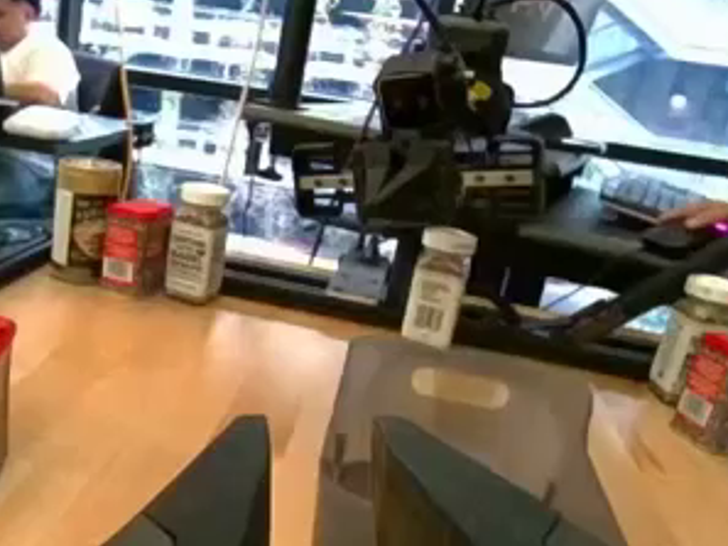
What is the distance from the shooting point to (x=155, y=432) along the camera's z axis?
0.48 meters

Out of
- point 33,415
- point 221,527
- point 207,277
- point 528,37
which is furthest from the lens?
point 528,37

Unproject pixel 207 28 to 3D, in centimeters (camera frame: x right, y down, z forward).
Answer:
(-63.1, -96.9, 312.8)

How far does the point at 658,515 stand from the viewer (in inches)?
20.28

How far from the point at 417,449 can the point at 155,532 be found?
0.04 metres

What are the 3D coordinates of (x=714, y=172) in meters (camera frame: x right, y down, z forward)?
(1.254, -0.361, 3.193)

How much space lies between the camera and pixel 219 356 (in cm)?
61.5

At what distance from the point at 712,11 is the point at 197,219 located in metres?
2.97

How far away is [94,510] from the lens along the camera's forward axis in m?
0.39

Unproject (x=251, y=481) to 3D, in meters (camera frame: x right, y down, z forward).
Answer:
(-0.012, 0.021, 0.080)

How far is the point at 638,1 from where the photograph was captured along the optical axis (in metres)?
3.21

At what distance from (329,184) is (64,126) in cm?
174.4

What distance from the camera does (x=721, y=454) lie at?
2.074 feet

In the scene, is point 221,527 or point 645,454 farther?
point 645,454

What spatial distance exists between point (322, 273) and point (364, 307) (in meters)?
0.09

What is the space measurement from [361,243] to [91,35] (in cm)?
260.6

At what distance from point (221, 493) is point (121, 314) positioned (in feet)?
2.00

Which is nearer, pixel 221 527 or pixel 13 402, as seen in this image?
pixel 221 527

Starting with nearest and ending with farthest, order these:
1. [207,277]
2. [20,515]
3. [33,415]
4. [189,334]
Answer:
[20,515], [33,415], [189,334], [207,277]

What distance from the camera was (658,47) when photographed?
3219mm

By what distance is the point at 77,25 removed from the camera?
310.6 cm

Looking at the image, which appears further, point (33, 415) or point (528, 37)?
point (528, 37)

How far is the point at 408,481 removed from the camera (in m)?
0.08
